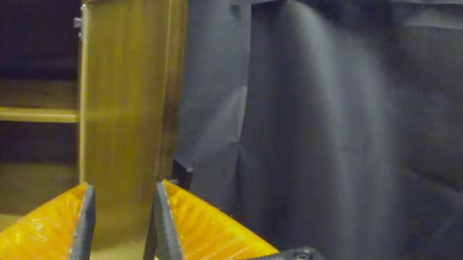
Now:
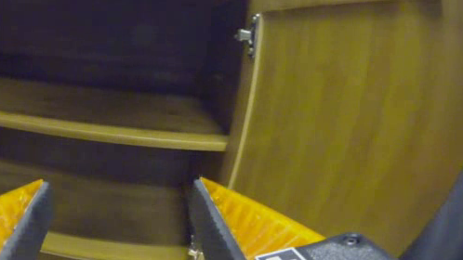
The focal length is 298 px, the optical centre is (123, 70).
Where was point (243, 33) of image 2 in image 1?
[77, 21]
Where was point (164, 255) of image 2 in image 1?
hidden
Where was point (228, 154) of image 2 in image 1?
[78, 124]
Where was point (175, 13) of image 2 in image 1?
[48, 7]
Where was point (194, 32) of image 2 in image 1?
[67, 23]
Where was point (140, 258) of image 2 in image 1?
hidden
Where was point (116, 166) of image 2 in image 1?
[14, 150]
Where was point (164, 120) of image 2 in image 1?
[29, 101]
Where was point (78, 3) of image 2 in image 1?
out of view
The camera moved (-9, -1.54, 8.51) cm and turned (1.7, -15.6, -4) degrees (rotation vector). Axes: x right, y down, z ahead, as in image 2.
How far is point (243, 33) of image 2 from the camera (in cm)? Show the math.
In image 1: (77, 21)
Lens distortion: too large to triangulate
Estimated depth ≈ 32.9 cm
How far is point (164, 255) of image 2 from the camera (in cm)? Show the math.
In image 1: hidden, so can't triangulate
Estimated depth ≈ 43.0 cm
